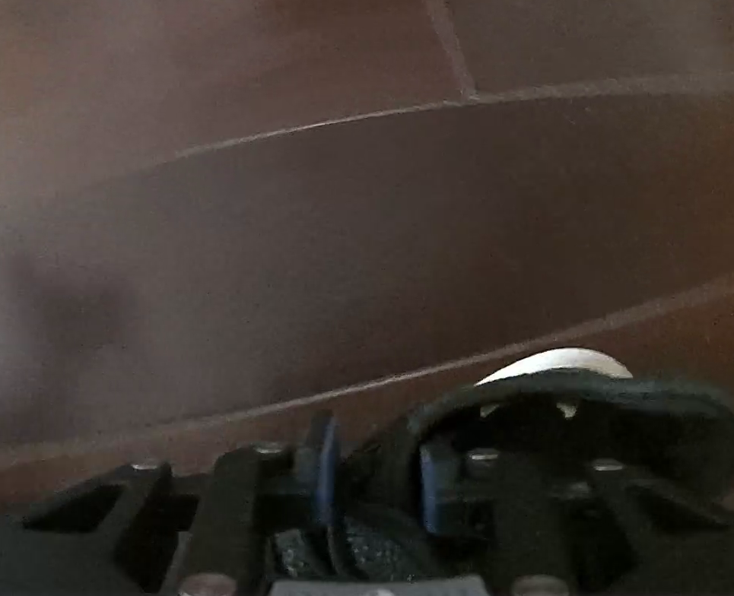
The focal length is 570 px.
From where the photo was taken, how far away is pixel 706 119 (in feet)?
0.964

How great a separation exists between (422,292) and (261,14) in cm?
17.2

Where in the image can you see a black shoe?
[637,431]

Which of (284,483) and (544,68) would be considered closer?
(284,483)

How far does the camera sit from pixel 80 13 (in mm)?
265

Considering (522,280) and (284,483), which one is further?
(522,280)

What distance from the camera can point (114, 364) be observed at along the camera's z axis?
241 millimetres

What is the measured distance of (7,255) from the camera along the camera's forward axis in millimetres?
241

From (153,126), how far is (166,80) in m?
0.027

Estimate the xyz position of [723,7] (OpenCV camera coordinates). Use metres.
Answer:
(0.260, -0.213, 0.314)

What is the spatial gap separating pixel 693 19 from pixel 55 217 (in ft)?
1.345

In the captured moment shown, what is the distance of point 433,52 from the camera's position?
0.280 metres

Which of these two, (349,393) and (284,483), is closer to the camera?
(284,483)

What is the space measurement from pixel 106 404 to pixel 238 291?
0.268 feet

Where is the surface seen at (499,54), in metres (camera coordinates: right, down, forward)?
(0.072, -0.133, 0.284)

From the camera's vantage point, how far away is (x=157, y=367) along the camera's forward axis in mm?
243

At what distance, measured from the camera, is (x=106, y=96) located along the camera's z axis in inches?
10.18

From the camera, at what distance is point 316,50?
0.897ft
